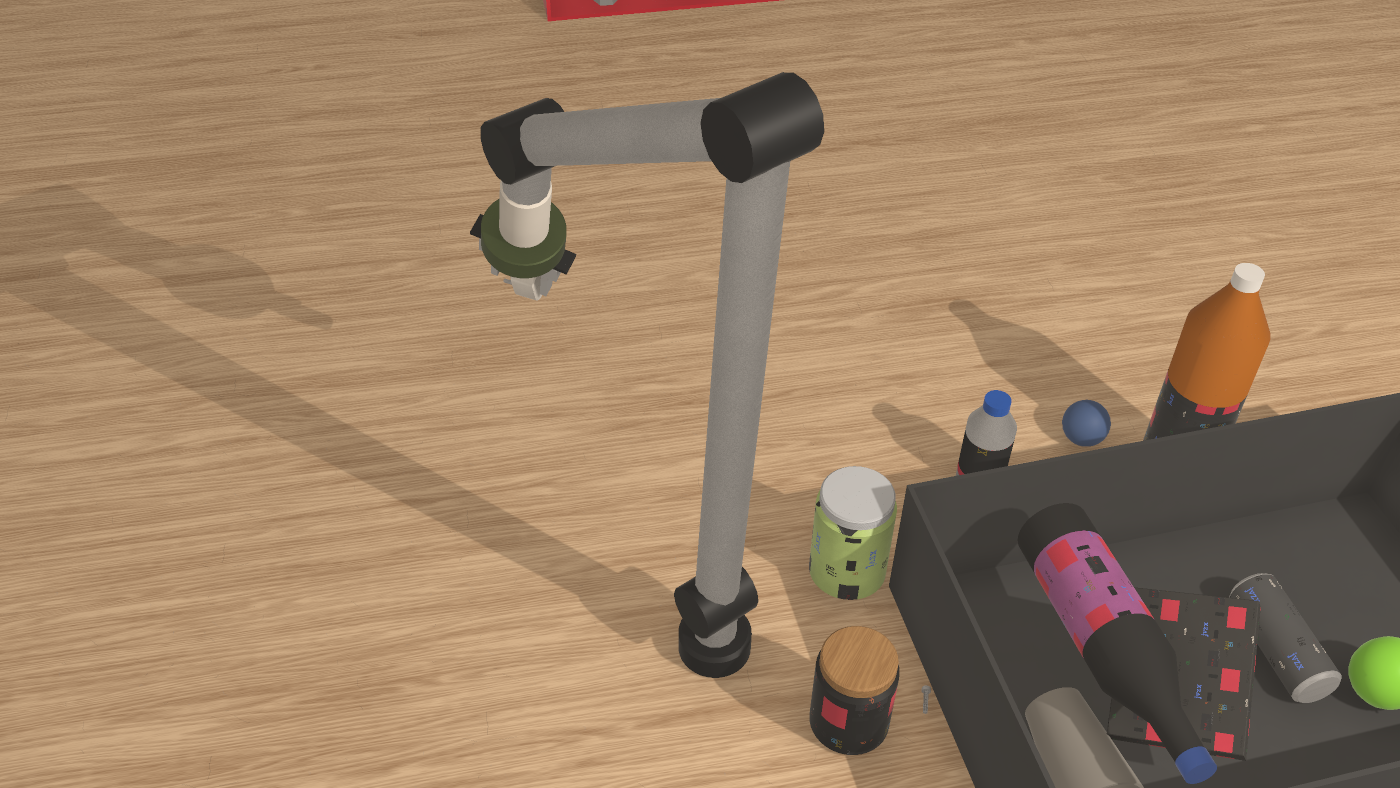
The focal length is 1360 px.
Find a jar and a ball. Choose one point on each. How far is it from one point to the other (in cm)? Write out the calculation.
Jar: at (852, 532), depth ≈ 140.4 cm
Ball: at (1086, 423), depth ≈ 161.4 cm
Gap across the image ≈ 32.1 cm
Depth gap = 161.4 - 140.4 = 21.0 cm
Distance = sqrt(gap across the image^2 + depth gap^2) = sqrt(32.1^2 + 21.0^2) = 38.4 cm
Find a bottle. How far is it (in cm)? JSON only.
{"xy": [988, 435], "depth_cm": 152.8}
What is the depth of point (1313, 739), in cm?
136.8
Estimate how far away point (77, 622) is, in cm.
145.7
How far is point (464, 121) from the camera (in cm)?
213.0
